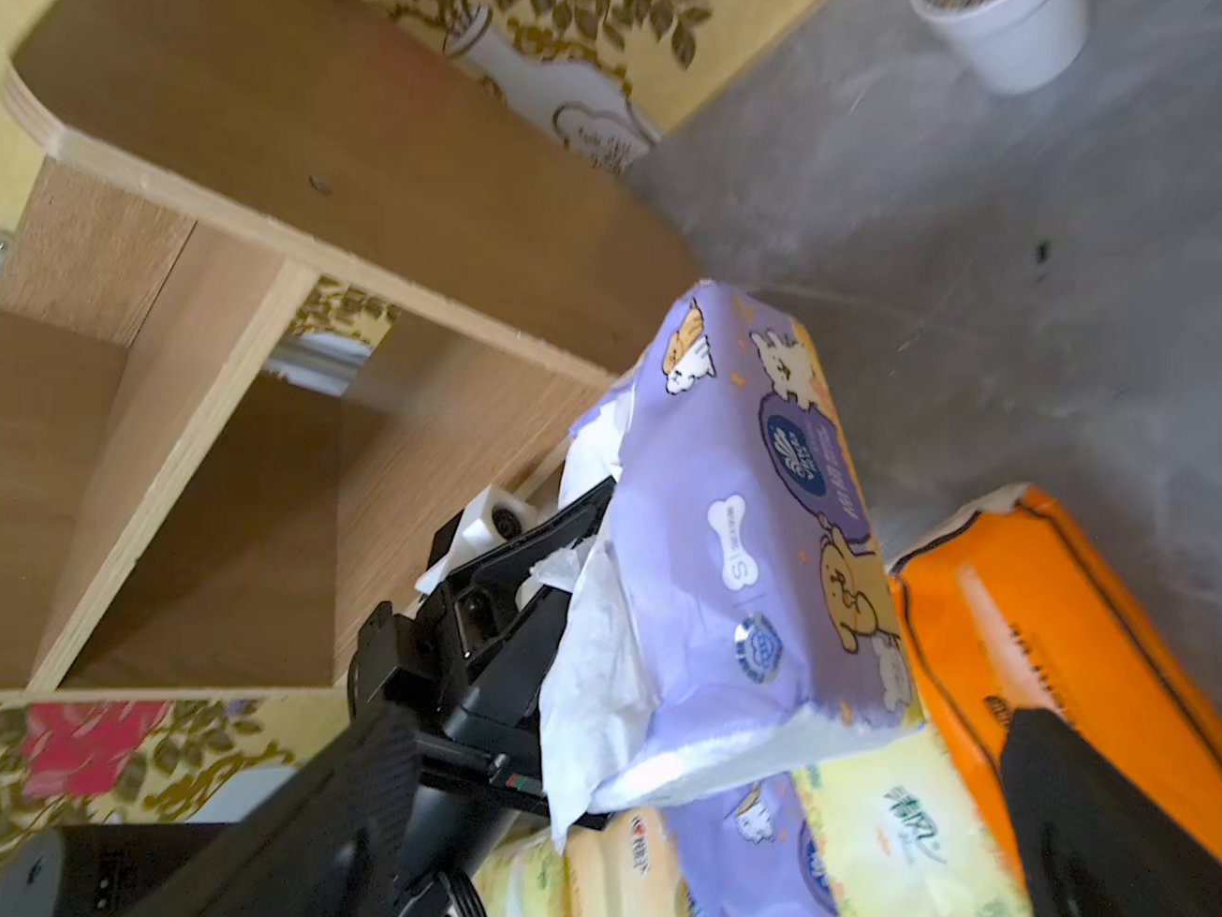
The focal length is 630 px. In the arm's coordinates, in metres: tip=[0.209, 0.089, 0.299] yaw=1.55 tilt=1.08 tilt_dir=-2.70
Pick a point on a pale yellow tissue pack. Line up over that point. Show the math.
Pale yellow tissue pack: pixel (912, 859)
Where the gripper would land: (1096, 724)
Error right in the image ≈ -0.072 m
Error up in the image ≈ -0.051 m
Image right, in the arm's axes = (cos(yaw), sin(yaw)) = (cos(1.55), sin(1.55)) = (0.021, 1.000)
Image up, in the arm's axes = (-sin(yaw), cos(yaw)) = (-1.000, 0.021)
Move = error right × image right + error up × image up = -0.072 × (0.021, 1.000) + (-0.051) × (-1.000, 0.021) = (0.049, -0.073) m
New position = tip + move = (0.209, 0.089) + (0.049, -0.073) = (0.258, 0.016) m
Distance to move = √(0.049² + (-0.073)²) = 0.088 m
Lined up before the move (within 0.02 m)? 0.088 ≥ 0.02, so no
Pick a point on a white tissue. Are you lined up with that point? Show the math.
White tissue: pixel (599, 695)
Where the gripper would land: (1096, 724)
Error right in the image ≈ -0.072 m
Error up in the image ≈ 0.007 m
Image right, in the arm's axes = (cos(yaw), sin(yaw)) = (cos(1.55), sin(1.55)) = (0.021, 1.000)
Image up, in the arm's axes = (-sin(yaw), cos(yaw)) = (-1.000, 0.021)
Move = error right × image right + error up × image up = -0.072 × (0.021, 1.000) + 0.007 × (-1.000, 0.021) = (-0.009, -0.072) m
New position = tip + move = (0.209, 0.089) + (-0.009, -0.072) = (0.200, 0.017) m
Distance to move = √((-0.009)² + (-0.072)²) = 0.073 m
Lined up (within 0.02 m)? 0.073 ≥ 0.02, so no
